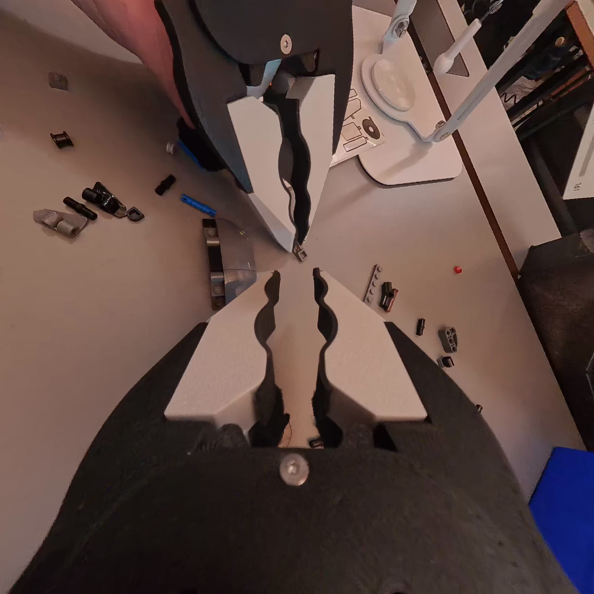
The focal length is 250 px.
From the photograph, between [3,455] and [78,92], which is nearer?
[3,455]

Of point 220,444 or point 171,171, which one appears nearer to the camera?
point 220,444

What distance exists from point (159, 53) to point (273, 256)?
12.0 cm

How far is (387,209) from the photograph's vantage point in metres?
0.253

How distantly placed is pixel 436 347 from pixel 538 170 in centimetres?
112.5

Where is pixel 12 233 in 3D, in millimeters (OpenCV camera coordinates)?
(-153, -34, 134)

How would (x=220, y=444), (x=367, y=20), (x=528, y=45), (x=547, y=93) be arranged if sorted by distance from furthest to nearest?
(x=547, y=93)
(x=367, y=20)
(x=528, y=45)
(x=220, y=444)

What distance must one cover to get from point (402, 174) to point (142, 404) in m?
0.300

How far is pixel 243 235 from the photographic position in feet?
0.593

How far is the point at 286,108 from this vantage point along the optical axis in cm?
13.5

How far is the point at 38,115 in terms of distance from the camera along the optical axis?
15.0cm

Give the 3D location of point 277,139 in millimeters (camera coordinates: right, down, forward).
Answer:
(-10, -82, 129)

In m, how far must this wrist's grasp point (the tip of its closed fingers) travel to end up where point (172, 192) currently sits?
0.106

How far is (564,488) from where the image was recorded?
237 millimetres

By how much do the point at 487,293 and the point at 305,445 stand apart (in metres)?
0.266

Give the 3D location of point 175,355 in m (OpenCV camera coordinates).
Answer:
(-0.039, 0.019, 0.079)

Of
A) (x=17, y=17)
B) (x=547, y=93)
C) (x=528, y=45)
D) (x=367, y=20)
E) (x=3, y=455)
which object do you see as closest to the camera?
(x=3, y=455)

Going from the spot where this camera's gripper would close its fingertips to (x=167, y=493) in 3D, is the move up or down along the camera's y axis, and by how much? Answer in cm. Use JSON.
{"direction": "down", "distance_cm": 5.1}

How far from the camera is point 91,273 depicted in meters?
0.145

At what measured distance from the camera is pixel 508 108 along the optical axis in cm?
157.8

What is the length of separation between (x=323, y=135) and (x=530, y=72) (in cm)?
208.3

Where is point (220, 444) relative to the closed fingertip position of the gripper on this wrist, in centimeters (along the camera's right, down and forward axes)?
(-1.8, 4.9, -9.5)

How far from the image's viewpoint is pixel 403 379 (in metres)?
0.072

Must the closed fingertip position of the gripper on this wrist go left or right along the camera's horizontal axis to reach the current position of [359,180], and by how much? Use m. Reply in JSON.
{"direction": "right", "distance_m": 0.061}

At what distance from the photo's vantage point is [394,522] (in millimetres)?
43

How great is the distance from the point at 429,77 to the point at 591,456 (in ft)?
1.566

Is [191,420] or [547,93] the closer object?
[191,420]
